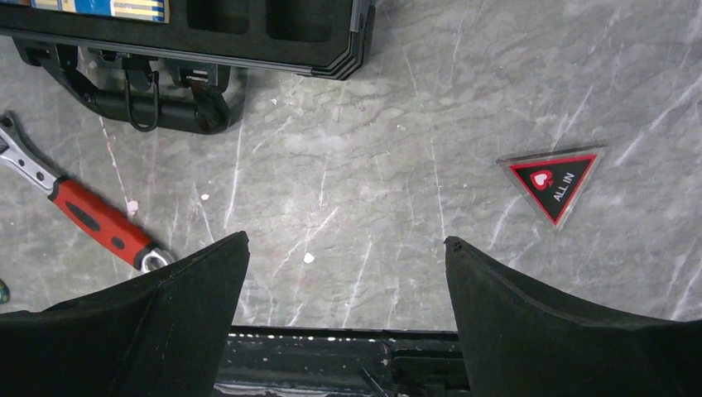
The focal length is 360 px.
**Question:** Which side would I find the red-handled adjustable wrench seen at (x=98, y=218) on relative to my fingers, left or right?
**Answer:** left

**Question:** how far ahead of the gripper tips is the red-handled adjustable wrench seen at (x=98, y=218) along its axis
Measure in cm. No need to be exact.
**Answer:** 11

